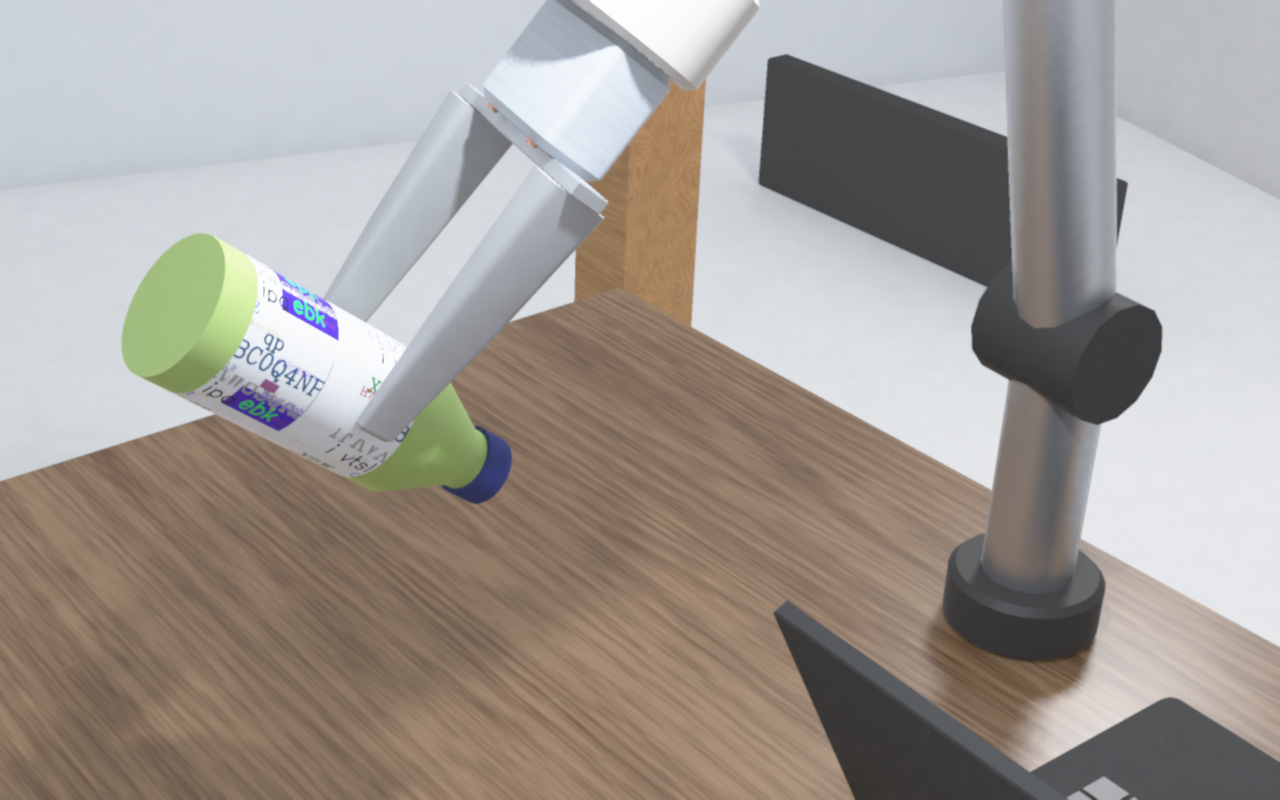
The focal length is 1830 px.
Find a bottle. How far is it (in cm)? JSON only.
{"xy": [295, 372], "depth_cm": 66.0}
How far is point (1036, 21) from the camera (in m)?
0.84
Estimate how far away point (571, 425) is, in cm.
123.3
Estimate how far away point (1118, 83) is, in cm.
444.3
